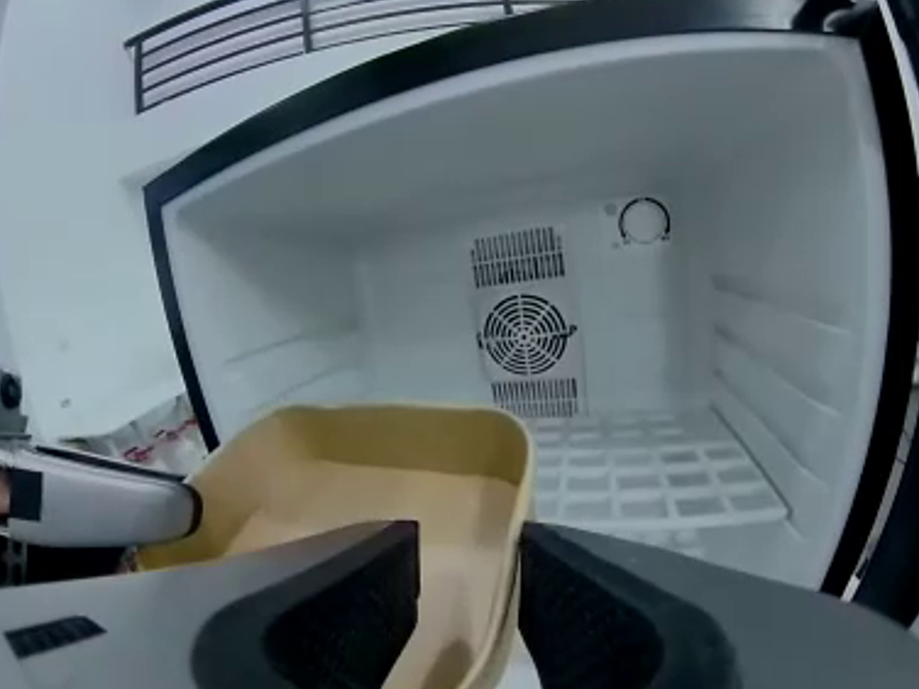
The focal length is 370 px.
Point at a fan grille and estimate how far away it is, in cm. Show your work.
Location: (526, 333)
Opposite edges: (496, 305), (553, 362)
Apparent size = √((553 − 496)² + (362 − 305)²) = 81 px
Physical size ≈ 7.8 cm
Depth = focal length × physical size ÷ apparent size = 370 × 7.8 ÷ 81 = 35.6 cm
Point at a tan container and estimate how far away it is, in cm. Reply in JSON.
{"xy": [304, 472], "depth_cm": 18.6}
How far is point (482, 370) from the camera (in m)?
0.39
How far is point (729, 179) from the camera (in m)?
0.22
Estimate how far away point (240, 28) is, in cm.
212.3
